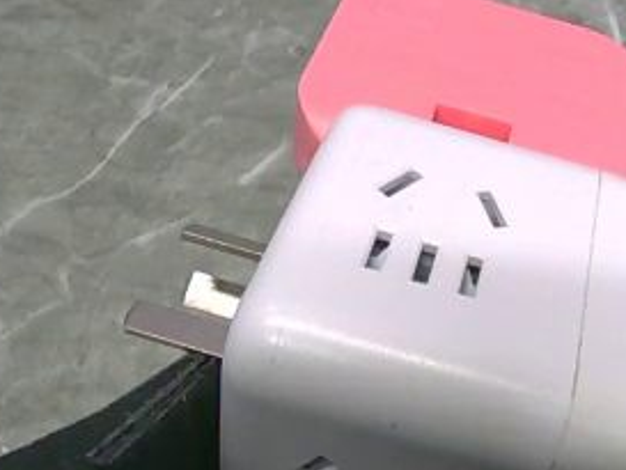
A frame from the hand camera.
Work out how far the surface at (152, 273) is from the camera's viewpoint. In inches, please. 12.5 in.
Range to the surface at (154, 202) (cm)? 33.0 cm.
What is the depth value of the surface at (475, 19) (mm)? 182 mm.
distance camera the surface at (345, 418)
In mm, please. 110 mm.
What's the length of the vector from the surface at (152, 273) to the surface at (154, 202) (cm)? 2.8 cm.
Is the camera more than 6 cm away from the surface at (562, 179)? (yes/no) Yes.
